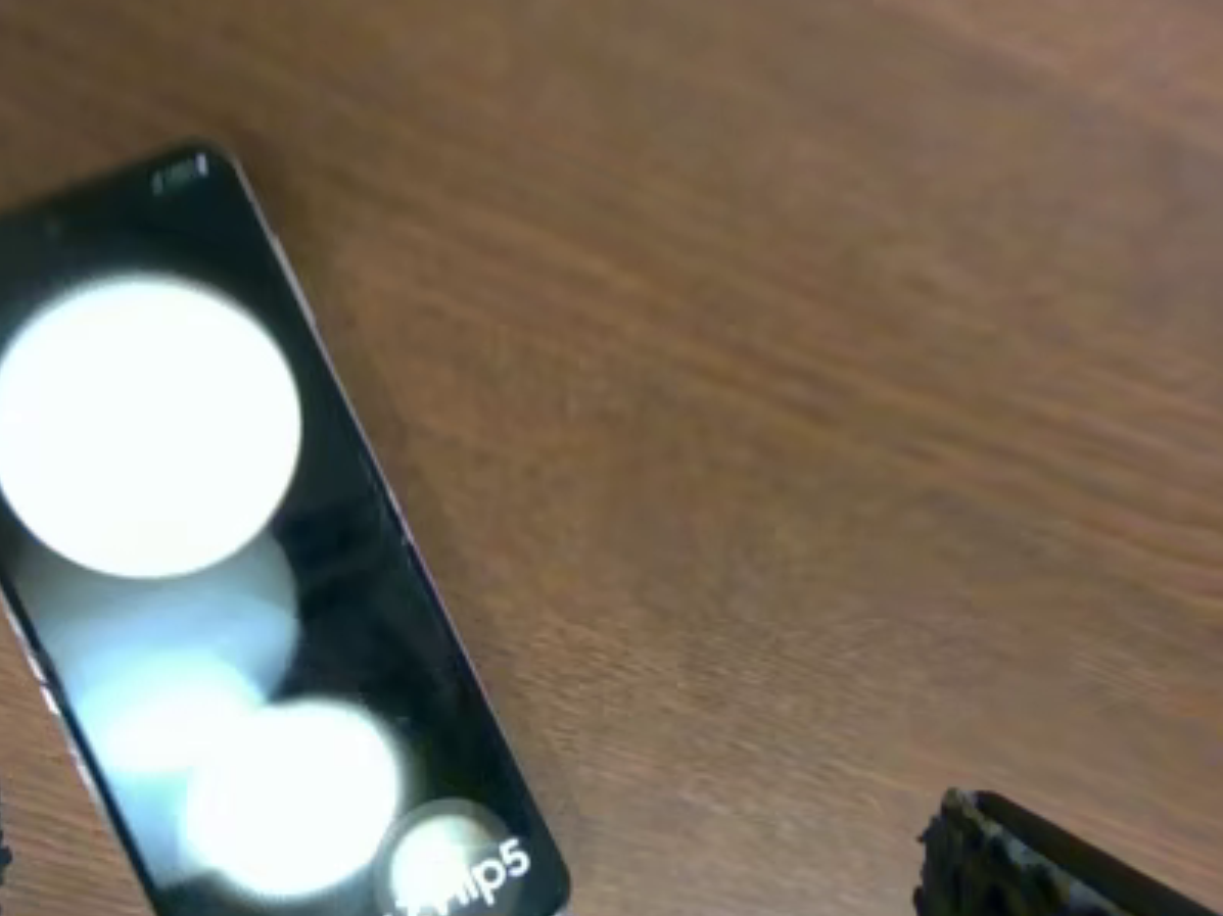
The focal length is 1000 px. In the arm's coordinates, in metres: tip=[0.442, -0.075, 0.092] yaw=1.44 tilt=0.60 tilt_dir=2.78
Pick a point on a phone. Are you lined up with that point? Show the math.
Phone: pixel (259, 684)
Where the gripper would land if lowered straight down: (398, 728)
Gap right in the picture ≈ -0.026 m
Gap up in the picture ≈ 0.008 m
Picture right, in the arm's axes = (cos(yaw), sin(yaw)) = (cos(1.44), sin(1.44)) = (0.130, 0.991)
Picture up, in the arm's axes = (-sin(yaw), cos(yaw)) = (-0.991, 0.130)
Move = gap right × picture right + gap up × picture up = -0.026 × (0.130, 0.991) + 0.008 × (-0.991, 0.130) = (-0.011, -0.025) m
Goal = tip + move = (0.442, -0.075) + (-0.011, -0.025) = (0.431, -0.100) m
Distance to move = √((-0.011)² + (-0.025)²) = 0.027 m
Lined up (within 0.02 m)? 0.027 ≥ 0.02, so no
